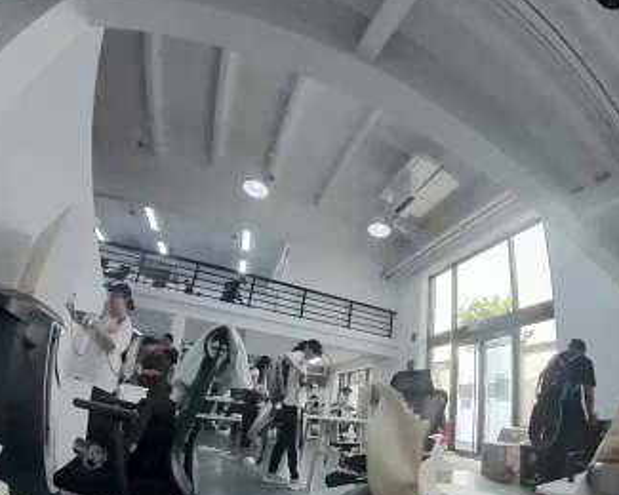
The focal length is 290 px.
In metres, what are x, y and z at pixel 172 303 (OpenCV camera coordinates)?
(-2.901, 1.037, 5.977)

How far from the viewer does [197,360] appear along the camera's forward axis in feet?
3.857

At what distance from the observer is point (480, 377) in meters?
4.149

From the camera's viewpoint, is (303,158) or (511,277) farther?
(303,158)

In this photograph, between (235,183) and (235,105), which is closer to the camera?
(235,105)

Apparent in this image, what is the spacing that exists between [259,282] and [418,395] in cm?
559.6

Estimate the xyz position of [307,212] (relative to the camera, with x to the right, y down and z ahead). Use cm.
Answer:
(-5.6, -89.2, 761.6)

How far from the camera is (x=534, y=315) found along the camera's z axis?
359.2 cm

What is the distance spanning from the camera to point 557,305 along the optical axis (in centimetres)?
305.8

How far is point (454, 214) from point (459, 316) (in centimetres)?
218.9

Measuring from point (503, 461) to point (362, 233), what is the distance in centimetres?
622.0

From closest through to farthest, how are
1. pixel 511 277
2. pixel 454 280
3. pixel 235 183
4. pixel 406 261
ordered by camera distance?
pixel 511 277 < pixel 454 280 < pixel 406 261 < pixel 235 183

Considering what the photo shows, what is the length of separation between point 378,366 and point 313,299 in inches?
90.56

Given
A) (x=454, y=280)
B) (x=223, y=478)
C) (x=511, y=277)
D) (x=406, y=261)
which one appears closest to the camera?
(x=223, y=478)

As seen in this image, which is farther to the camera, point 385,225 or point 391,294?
point 391,294

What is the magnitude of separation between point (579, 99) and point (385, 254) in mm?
6468

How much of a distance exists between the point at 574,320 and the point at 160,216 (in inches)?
344.21

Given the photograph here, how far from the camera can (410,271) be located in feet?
22.083

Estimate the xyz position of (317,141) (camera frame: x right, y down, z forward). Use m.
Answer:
(0.107, -2.219, 6.272)

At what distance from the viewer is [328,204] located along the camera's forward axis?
294.60 inches

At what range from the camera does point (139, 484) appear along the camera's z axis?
0.802 metres

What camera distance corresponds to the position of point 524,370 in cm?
338.6

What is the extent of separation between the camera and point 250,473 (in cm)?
249.9
